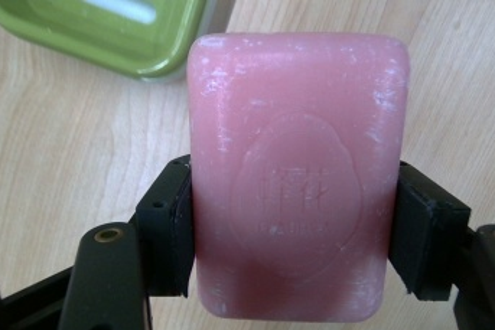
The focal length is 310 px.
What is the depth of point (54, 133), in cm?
17.7
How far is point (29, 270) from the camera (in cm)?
19.7
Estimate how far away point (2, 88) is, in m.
0.170
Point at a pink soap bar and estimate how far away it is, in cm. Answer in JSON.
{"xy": [299, 94], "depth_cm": 6.3}
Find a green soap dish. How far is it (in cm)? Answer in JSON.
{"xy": [133, 36], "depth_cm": 15.7}
